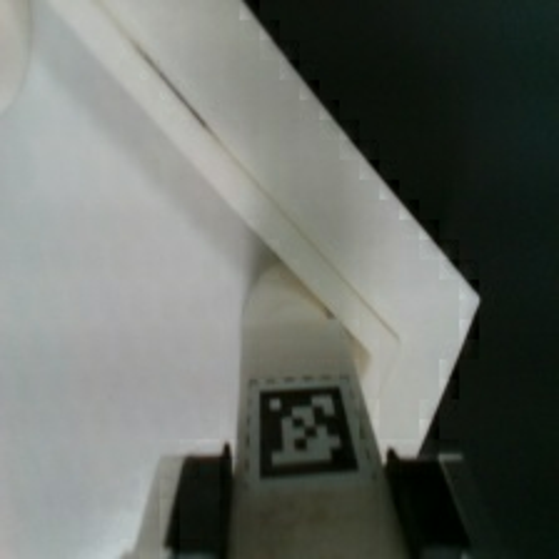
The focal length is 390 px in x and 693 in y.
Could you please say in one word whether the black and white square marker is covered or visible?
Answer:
Visible
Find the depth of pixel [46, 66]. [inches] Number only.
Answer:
5.0
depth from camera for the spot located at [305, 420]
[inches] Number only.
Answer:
3.4
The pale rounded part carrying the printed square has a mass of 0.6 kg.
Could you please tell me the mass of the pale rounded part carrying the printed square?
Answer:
Its mass is 0.6 kg.
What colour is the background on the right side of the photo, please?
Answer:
Very dark, nearly black
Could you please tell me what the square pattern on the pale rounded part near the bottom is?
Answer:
It is a printed fiducial marker, similar to a QR code.
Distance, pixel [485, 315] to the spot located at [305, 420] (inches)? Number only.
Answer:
4.4
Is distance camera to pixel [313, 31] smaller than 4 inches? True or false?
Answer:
False.
